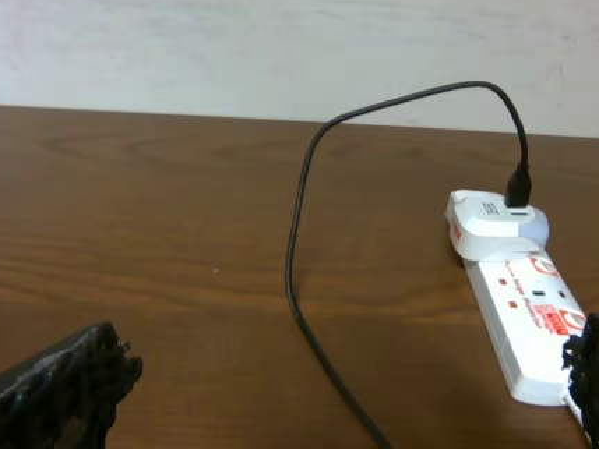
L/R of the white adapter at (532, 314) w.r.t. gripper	Right.
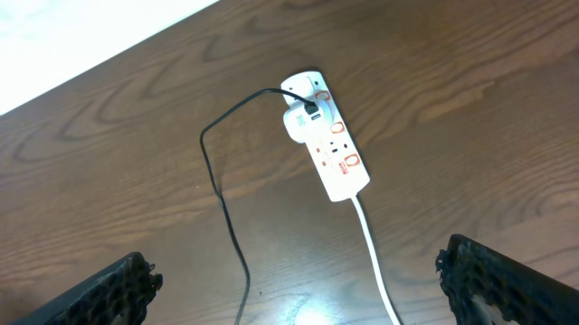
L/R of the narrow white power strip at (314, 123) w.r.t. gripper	Right.
